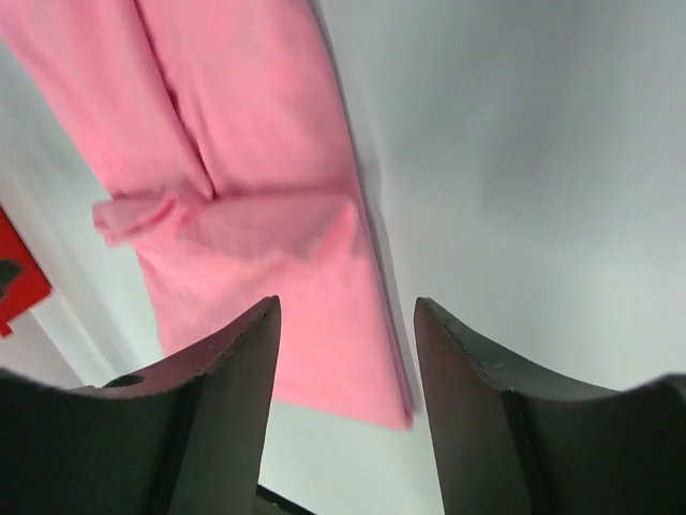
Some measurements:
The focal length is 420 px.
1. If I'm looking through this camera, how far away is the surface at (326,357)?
30.6 centimeters
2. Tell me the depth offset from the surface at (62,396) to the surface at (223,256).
24.1 centimeters
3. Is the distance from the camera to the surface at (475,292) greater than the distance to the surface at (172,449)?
yes
